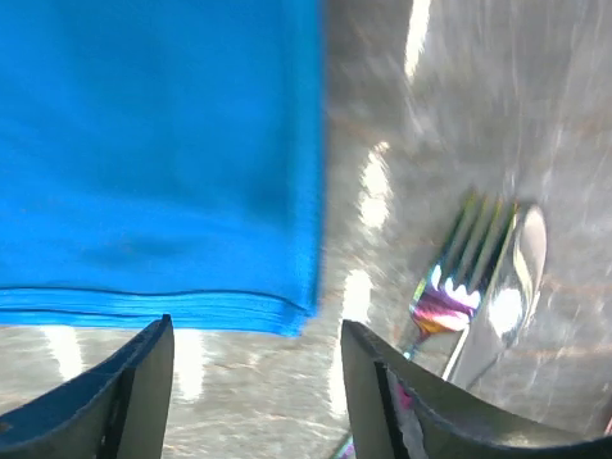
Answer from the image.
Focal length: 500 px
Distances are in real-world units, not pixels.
point-to-point distance point x=32, y=391–point x=87, y=354 = 6 cm
point-to-point distance point x=413, y=113–point x=227, y=373 = 16 cm
point-to-point distance point x=96, y=419–point x=588, y=4 = 16 cm
front-most of point x=413, y=113, point x=227, y=373 = point x=413, y=113
point x=87, y=354 z distance from camera = 25 cm
point x=32, y=391 distance from lens = 27 cm
which farther point x=374, y=272 or point x=96, y=419 = point x=374, y=272
distance camera to point x=588, y=4 = 15 cm
